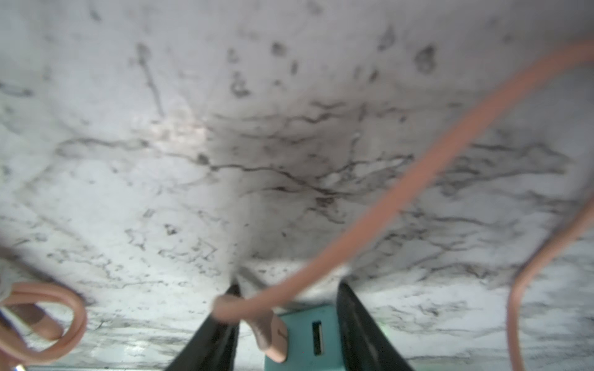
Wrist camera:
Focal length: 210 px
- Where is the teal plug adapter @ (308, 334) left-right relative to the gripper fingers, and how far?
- Approximately 0.8 centimetres right.
